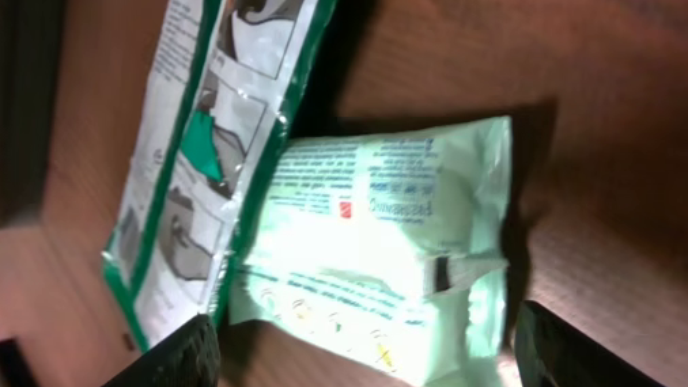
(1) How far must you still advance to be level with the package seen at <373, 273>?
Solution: ~4.0 centimetres
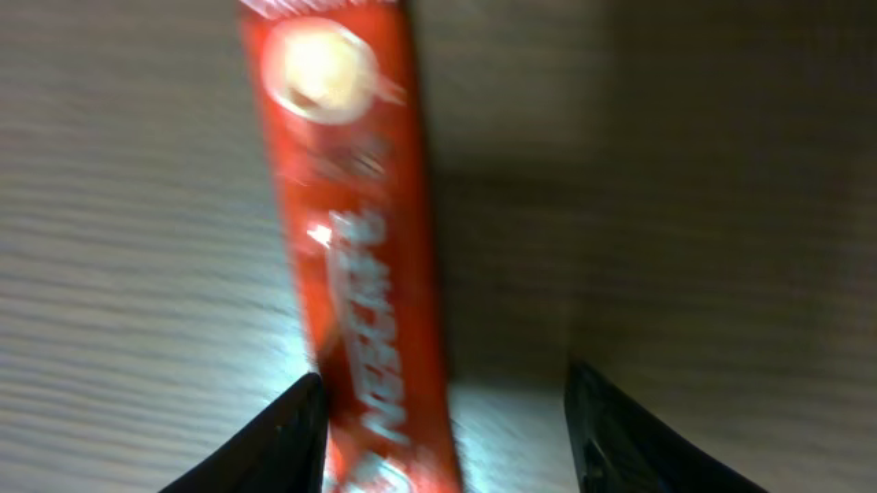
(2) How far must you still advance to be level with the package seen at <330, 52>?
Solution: ~1.5 centimetres
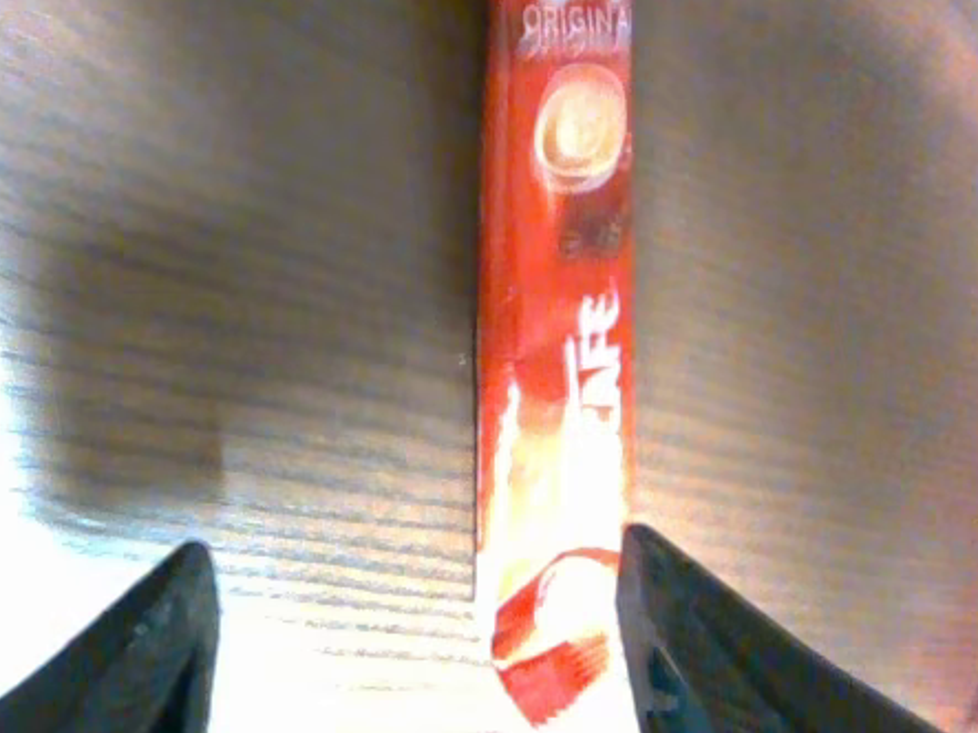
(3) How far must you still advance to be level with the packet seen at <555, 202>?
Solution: ~3.3 centimetres
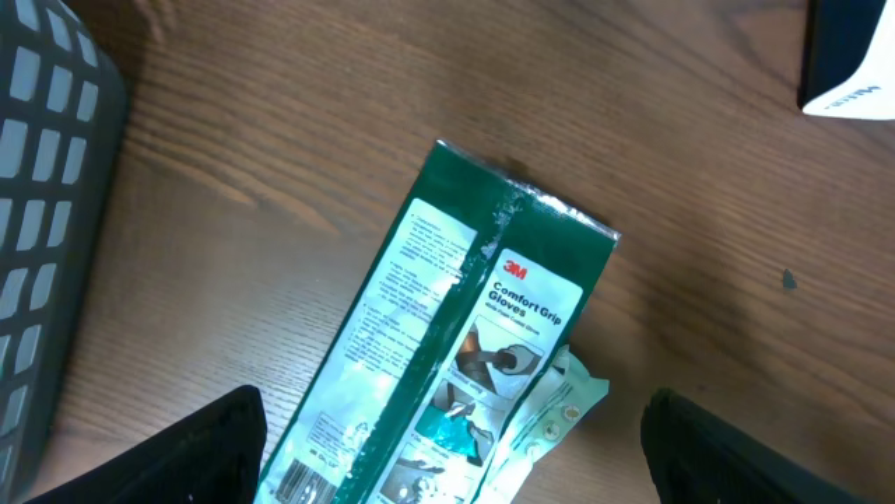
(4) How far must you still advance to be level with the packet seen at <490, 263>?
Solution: ~19.4 centimetres
